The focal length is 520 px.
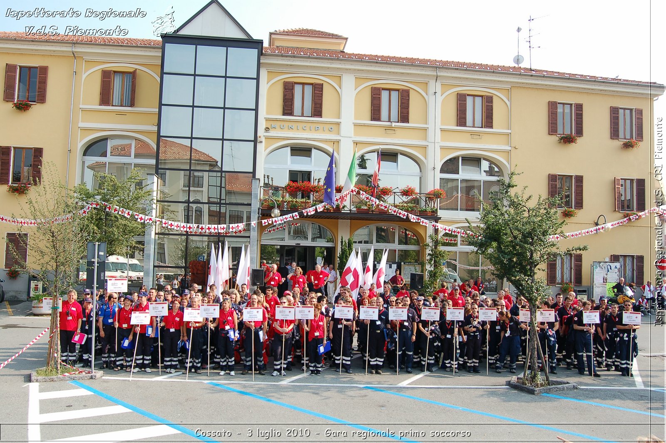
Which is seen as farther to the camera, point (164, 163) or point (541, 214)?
point (164, 163)

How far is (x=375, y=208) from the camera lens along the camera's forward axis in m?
23.2

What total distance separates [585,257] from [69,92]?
2589 cm

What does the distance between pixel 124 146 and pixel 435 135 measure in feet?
48.8

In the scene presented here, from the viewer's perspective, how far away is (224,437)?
294 inches

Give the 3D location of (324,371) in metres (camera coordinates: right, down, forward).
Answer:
(-0.18, 3.41, 11.95)

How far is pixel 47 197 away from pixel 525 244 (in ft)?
70.1

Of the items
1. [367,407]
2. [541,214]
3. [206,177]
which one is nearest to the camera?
[367,407]

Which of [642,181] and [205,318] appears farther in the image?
[642,181]

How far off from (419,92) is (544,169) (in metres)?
7.33

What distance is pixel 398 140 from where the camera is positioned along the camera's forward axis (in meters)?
25.4

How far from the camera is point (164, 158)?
22.8 m

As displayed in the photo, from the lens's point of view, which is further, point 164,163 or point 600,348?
point 164,163

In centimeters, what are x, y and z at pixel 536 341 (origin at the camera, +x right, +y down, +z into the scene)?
(420, 247, 1084)

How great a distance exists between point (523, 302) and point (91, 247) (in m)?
10.0

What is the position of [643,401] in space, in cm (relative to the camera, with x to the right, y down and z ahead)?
(598, 347, 1009)

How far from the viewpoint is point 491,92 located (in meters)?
26.0

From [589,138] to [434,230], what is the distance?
9582 mm

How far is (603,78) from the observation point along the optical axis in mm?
26906

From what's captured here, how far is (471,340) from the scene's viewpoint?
1224cm

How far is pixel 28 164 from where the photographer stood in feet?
78.8

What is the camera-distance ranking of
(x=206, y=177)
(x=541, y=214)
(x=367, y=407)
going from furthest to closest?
(x=206, y=177) > (x=541, y=214) > (x=367, y=407)

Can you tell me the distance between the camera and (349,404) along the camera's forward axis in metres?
9.25
